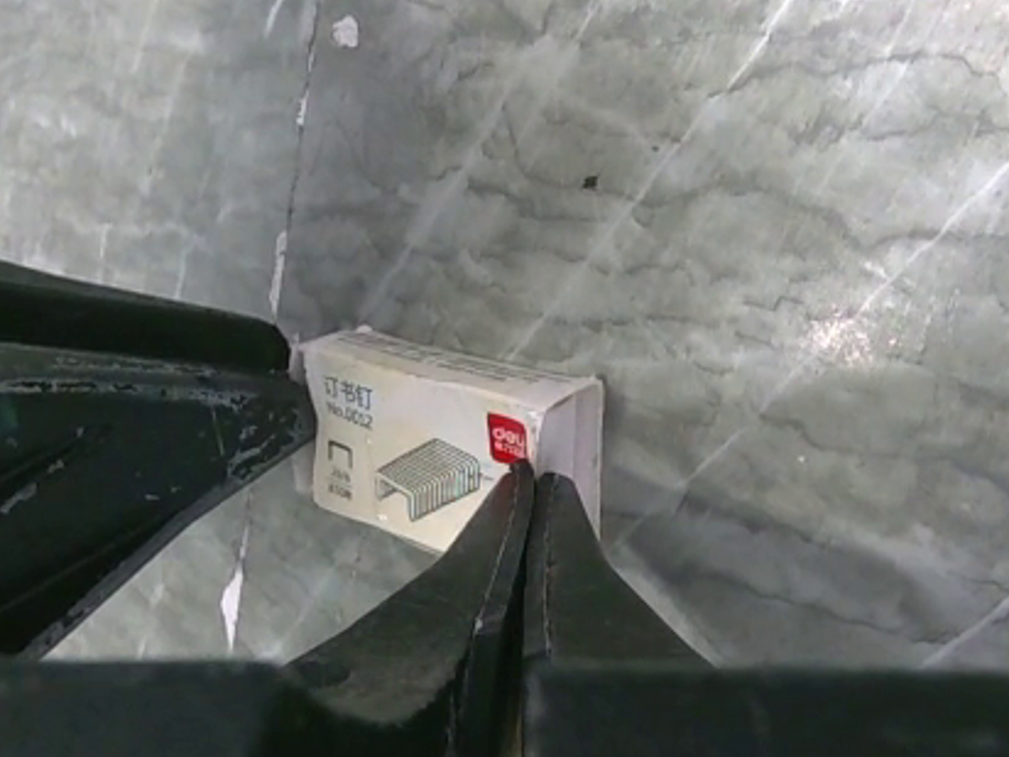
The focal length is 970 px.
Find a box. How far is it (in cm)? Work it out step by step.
Pixel: (424, 427)
Opposite edges: (426, 545), (466, 356)
Size in pixels = √((466 − 426)² + (545 − 356)²) = 193 px
True size ≈ 3.2 cm
Depth = focal length × true size ÷ size in pixels = 970 × 3.2 ÷ 193 = 16.1 cm
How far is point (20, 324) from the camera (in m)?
0.162
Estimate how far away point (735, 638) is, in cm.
14.7
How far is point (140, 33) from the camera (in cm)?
20.9
